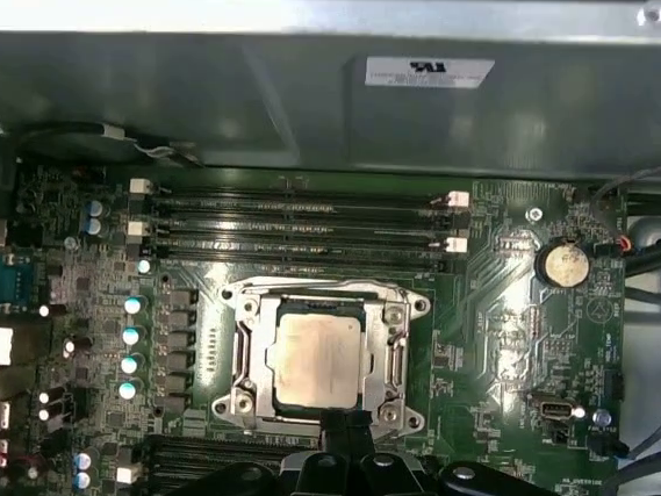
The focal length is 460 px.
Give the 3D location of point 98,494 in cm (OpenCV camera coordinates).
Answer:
(-11.6, 12.3, 22.2)

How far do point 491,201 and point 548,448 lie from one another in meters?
0.120

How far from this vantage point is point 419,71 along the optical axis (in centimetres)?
11.6

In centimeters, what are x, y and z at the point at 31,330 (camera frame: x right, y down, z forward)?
(-14.2, 3.9, 21.2)

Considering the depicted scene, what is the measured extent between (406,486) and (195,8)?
105 millimetres

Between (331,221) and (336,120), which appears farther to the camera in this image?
(331,221)

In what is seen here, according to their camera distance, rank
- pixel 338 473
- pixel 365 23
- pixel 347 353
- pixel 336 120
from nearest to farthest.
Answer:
1. pixel 365 23
2. pixel 338 473
3. pixel 336 120
4. pixel 347 353

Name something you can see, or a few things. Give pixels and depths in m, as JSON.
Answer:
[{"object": "round coin battery", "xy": [562, 264], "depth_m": 0.216}, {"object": "cpu cover", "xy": [394, 346], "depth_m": 0.216}]

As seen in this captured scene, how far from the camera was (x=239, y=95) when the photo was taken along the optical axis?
139 mm

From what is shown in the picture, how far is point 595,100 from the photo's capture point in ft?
0.421

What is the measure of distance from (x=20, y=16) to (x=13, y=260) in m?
0.184

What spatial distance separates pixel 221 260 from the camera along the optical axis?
0.225m

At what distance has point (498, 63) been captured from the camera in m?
0.108

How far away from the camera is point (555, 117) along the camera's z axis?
0.144 meters

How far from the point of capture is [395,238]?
0.222 metres

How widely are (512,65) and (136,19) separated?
0.083 meters

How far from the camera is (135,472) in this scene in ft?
0.677

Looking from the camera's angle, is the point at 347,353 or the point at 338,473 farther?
the point at 347,353
